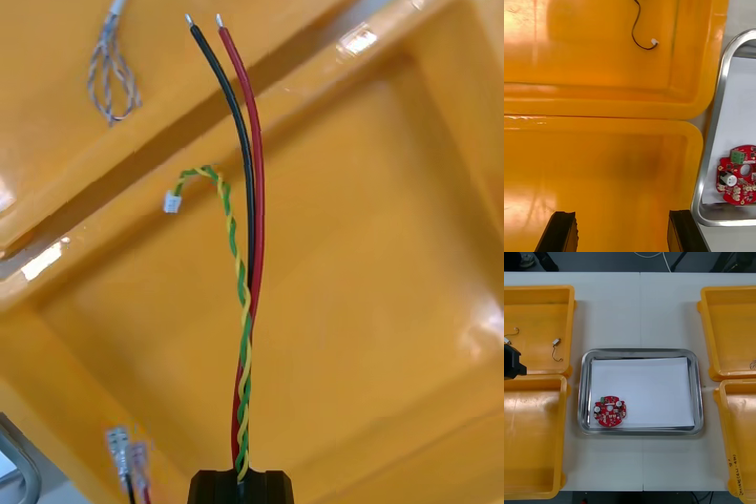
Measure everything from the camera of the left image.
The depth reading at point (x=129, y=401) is 306 millimetres.
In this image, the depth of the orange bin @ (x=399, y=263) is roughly 292 millimetres.
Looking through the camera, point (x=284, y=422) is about 315 millimetres away.
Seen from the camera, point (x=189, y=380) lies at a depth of 304 millimetres.
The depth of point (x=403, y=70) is 266 millimetres.
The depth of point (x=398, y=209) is 284 millimetres.
